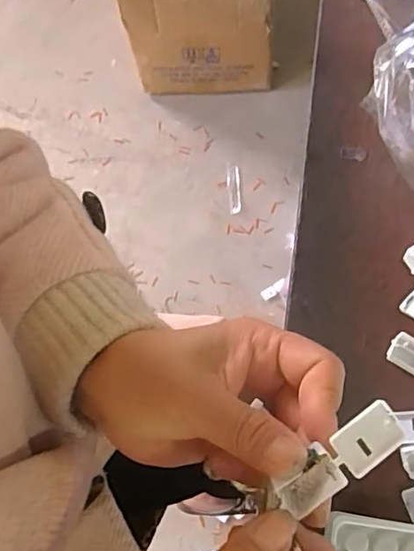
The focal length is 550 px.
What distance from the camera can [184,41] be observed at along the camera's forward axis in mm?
1115

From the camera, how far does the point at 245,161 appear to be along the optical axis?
1.21 meters

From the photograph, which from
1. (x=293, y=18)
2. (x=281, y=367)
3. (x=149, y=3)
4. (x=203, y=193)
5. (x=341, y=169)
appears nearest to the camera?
(x=281, y=367)

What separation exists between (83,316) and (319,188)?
0.605 ft

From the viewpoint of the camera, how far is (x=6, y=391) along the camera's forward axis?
0.25 metres

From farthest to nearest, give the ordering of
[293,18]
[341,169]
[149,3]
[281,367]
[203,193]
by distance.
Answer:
[293,18] → [203,193] → [149,3] → [341,169] → [281,367]

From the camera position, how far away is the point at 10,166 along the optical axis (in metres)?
0.34

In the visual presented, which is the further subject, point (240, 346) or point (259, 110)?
point (259, 110)

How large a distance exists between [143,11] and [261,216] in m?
0.42

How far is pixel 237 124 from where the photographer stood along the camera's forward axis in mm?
1233

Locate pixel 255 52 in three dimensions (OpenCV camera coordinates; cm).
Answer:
(10.2, -43.2, 115.1)

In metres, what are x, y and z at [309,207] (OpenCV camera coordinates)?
(0.069, -0.044, 0.369)

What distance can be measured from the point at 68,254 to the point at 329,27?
0.848 feet

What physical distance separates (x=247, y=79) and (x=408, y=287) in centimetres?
96.3

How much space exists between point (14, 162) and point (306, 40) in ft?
3.82

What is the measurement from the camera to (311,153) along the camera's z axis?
1.271 ft

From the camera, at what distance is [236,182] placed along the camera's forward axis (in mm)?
1195

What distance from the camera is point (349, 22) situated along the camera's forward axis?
41.4cm

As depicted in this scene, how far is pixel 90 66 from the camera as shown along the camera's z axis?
4.265ft

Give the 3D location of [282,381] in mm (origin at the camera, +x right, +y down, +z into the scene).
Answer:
(35, 48, 244)

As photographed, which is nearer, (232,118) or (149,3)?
(149,3)

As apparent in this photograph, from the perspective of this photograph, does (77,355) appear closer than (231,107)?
Yes

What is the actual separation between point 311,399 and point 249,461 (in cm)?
3.6
